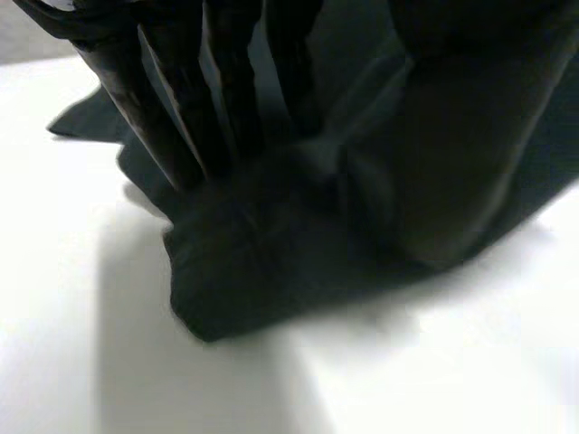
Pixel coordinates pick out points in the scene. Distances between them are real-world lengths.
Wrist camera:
The Euclidean distance from the spot at pixel (27, 55) to the spot at pixel (33, 41) measures 2.5 centimetres.
In this image, the depth of the spot at pixel (33, 41) is roughly 56.0 centimetres.
In camera coordinates, the spot at pixel (27, 55) has a depth of 55.9 centimetres.
From the lens, the spot at pixel (43, 41) is about 56.8 centimetres away.
